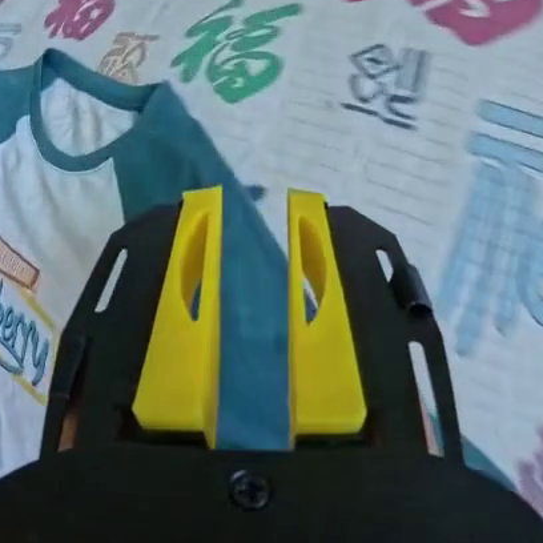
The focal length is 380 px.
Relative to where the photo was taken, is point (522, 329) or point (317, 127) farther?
point (317, 127)

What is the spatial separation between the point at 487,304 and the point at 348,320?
0.18m

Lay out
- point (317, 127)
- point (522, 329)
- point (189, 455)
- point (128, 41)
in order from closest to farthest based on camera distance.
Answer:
point (189, 455) → point (522, 329) → point (317, 127) → point (128, 41)

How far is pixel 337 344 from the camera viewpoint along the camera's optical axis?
0.249ft

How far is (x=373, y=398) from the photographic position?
0.223ft

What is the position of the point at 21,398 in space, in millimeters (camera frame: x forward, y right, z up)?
(303, -231, -129)

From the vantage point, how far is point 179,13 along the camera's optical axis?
0.29m

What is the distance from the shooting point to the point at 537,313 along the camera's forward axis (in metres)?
0.20

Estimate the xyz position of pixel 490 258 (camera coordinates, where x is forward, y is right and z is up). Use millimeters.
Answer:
(214, 137, 4)

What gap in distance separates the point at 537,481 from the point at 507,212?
0.18 m

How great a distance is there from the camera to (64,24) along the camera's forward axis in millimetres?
347

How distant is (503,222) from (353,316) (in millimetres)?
189

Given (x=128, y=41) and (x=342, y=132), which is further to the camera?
(x=128, y=41)

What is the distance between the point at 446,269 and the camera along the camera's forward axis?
0.22m

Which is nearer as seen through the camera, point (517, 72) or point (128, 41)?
point (517, 72)

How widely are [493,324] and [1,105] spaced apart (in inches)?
20.67

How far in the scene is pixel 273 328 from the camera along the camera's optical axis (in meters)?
0.25

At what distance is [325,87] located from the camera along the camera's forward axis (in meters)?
0.25

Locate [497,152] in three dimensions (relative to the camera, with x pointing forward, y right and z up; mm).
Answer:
(216, 152, 73)

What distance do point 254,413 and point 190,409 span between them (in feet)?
0.63

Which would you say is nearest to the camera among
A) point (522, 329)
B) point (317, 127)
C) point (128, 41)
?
point (522, 329)

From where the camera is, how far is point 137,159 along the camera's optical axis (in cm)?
28.4
